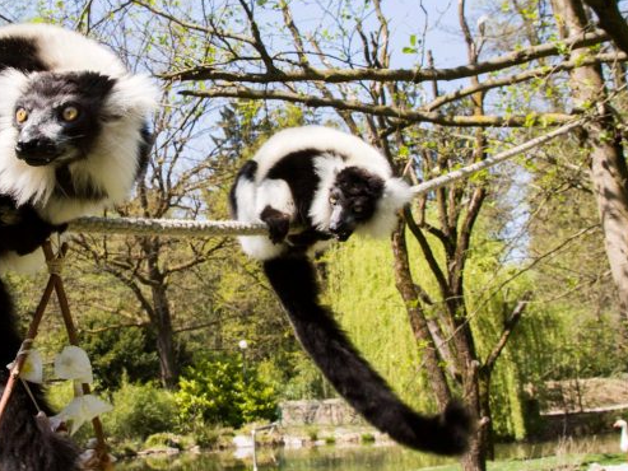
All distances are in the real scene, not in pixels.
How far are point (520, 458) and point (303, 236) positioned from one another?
1327 centimetres

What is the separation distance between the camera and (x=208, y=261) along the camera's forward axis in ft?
81.3

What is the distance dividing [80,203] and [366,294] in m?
14.1

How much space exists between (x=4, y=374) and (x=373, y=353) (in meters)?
14.5

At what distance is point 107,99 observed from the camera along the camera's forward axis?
256 centimetres

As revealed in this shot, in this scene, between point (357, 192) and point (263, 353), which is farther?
point (263, 353)

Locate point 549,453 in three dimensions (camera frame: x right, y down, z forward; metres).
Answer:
(4.81, 4.46, 18.19)

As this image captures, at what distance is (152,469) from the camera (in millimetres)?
20311

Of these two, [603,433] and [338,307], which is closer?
[338,307]

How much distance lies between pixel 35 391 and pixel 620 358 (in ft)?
74.6

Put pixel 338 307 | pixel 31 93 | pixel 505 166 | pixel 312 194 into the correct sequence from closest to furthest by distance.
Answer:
pixel 31 93, pixel 312 194, pixel 505 166, pixel 338 307

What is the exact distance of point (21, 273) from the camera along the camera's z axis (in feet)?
9.12

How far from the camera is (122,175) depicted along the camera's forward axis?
2.68 metres

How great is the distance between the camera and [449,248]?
1253 centimetres

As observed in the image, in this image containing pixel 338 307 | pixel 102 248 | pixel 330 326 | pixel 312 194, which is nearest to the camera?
pixel 330 326

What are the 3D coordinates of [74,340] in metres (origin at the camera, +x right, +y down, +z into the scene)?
(-0.58, 0.25, 2.10)

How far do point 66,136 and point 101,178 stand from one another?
0.27 meters

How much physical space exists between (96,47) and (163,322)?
22.0 meters

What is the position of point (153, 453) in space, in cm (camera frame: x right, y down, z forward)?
(-409, 555, 2227)

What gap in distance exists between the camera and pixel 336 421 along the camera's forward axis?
87.6ft

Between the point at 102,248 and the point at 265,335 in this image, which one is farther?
the point at 265,335

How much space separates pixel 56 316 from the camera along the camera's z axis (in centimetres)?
2186

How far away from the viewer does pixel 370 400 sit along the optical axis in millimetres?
3016
